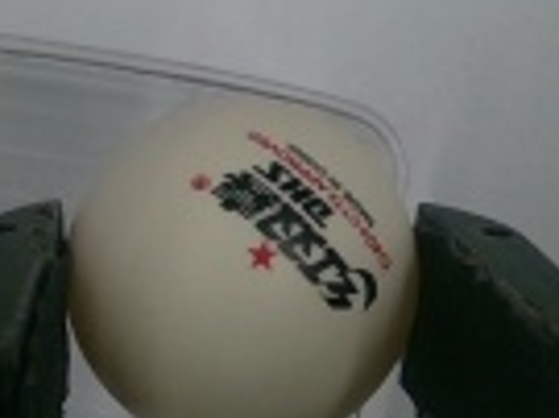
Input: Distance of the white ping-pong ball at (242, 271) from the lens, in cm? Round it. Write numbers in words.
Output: Eight centimetres
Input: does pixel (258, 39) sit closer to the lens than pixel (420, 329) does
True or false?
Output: False
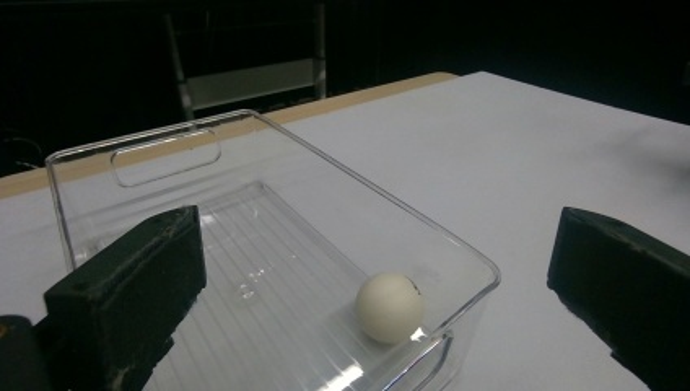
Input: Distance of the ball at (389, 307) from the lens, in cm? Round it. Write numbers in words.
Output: Nineteen centimetres
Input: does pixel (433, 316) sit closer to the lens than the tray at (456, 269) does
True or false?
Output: False
